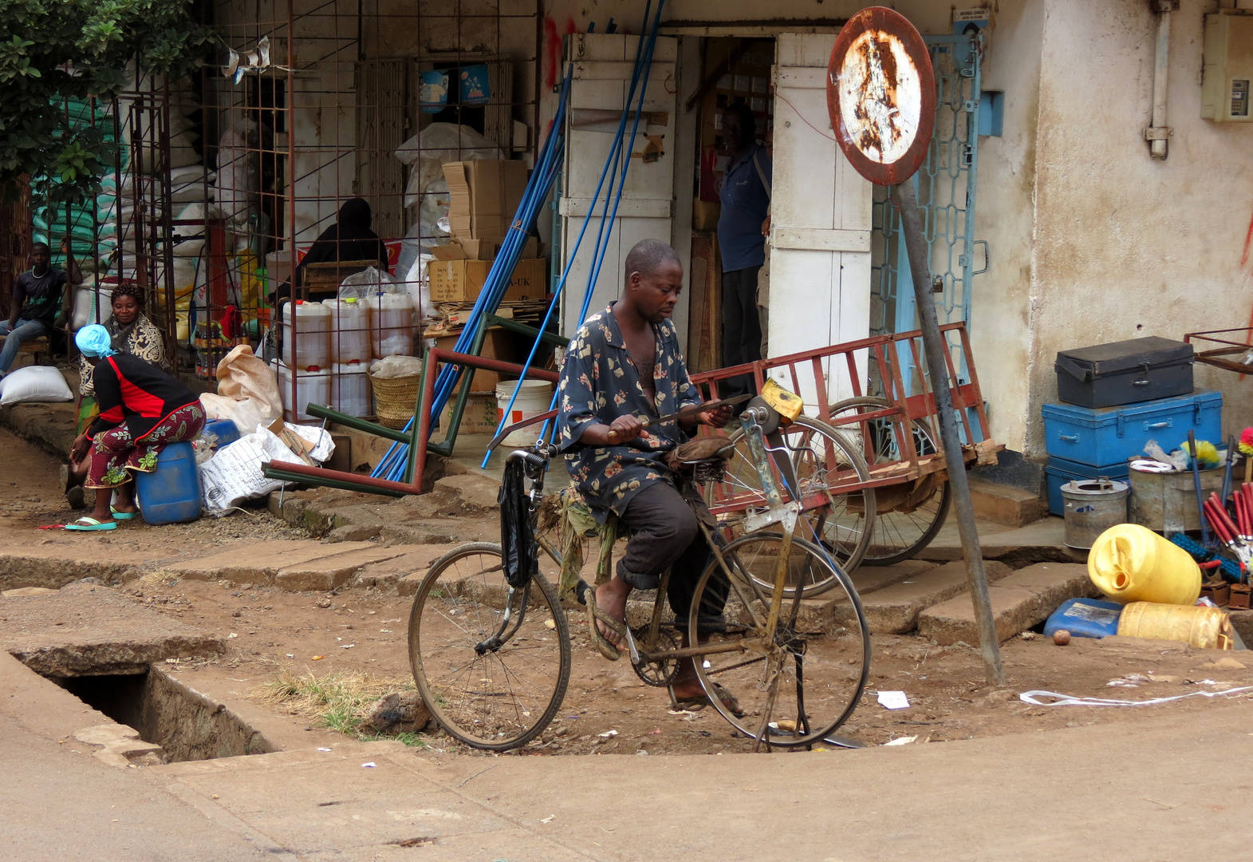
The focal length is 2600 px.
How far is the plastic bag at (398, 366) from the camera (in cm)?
1951.6
